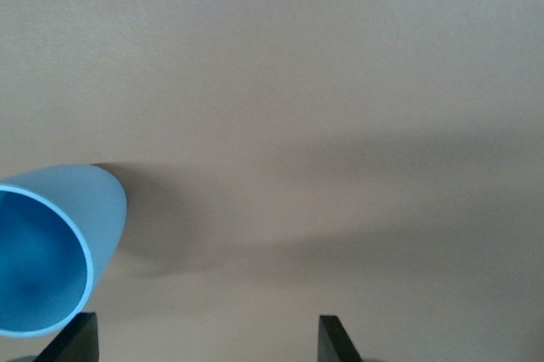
Q: Distance between end-effector fingertips and the sky blue cup at column 21, row 246 in centimetres? Round it. Say it as you would aloud.
A: fifteen centimetres
